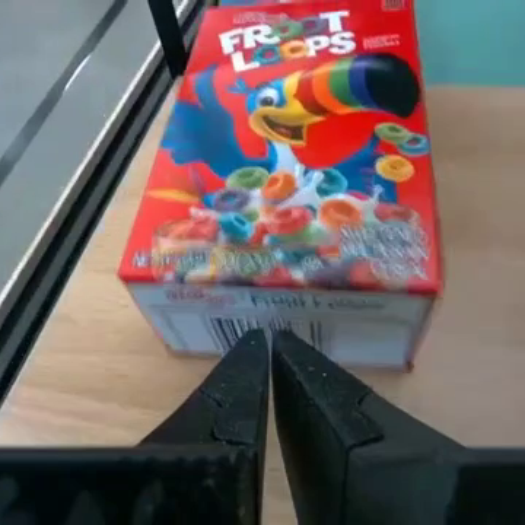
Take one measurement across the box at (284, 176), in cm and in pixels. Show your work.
Real size ≈ 7.1 cm
Endpoints: (153, 168), (432, 187)
Apparent size = √((432 - 153)² + (187 - 168)²) = 280 px
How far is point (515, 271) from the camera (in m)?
0.138
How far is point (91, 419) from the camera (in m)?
0.136
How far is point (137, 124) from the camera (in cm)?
25.1
